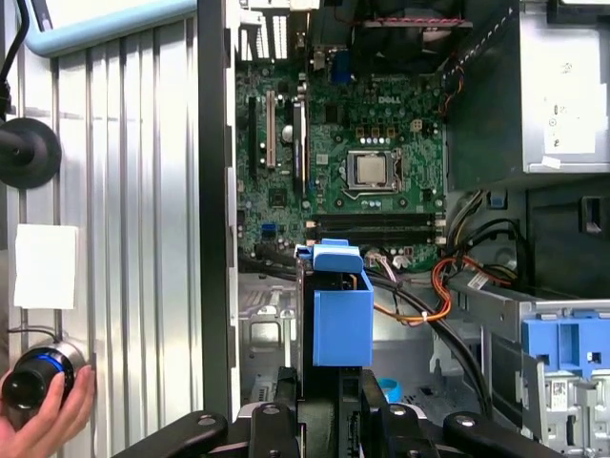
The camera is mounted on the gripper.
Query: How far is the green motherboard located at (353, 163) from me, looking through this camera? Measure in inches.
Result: about 17.2 inches
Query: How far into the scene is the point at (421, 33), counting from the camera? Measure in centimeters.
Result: about 32.1 centimeters
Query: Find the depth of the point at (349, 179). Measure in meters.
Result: about 0.436 meters
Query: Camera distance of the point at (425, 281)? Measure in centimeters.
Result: about 44.5 centimeters
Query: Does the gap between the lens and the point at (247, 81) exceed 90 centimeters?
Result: nope
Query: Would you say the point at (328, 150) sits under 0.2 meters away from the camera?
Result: nope
